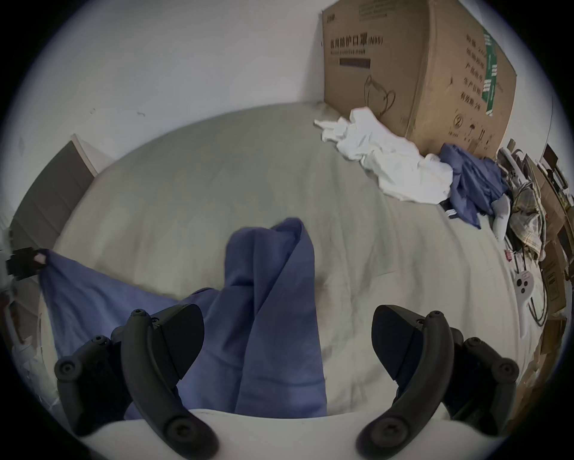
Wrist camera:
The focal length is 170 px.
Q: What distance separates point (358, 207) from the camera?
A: 22.8 centimetres
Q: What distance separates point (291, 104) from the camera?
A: 63.6 centimetres
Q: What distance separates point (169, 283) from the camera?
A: 17.5 centimetres
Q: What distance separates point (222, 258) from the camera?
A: 19.3 centimetres
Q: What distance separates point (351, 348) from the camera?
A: 12.7 centimetres
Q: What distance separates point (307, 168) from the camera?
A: 29.1 centimetres
